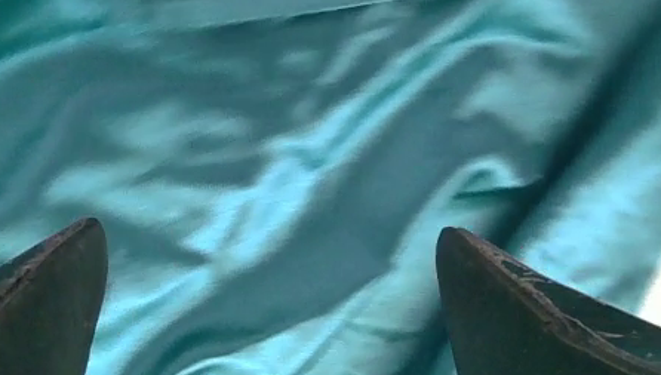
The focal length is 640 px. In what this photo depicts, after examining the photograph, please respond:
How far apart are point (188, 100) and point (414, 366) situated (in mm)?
144

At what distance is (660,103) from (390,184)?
0.393 feet

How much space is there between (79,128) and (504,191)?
6.22 inches

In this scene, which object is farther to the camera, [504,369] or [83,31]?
[83,31]

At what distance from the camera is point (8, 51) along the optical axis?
0.565 ft

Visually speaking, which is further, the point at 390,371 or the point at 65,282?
the point at 390,371

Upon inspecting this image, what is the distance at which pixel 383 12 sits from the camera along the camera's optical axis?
211mm

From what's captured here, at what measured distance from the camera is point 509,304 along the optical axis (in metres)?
0.108

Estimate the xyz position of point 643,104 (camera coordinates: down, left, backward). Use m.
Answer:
(-0.033, -0.123, -0.262)

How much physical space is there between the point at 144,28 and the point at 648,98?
0.647 feet

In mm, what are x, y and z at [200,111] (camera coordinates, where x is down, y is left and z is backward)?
(-24, 41, -199)

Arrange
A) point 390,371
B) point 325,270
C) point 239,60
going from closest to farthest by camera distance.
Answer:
point 239,60
point 325,270
point 390,371

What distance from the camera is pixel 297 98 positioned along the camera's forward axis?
20.9 centimetres

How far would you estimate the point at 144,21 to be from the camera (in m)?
0.184

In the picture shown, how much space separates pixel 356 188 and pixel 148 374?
93mm

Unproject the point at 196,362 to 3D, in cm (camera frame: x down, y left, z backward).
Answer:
(5.5, 4.3, -20.0)

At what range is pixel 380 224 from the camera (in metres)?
0.236

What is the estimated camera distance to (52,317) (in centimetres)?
11.5

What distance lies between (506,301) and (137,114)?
128mm

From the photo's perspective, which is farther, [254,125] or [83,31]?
[254,125]

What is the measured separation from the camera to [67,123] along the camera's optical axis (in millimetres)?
185

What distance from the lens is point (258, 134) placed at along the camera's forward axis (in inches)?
8.19

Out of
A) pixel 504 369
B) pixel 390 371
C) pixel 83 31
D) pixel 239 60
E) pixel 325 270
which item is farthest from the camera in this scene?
pixel 390 371
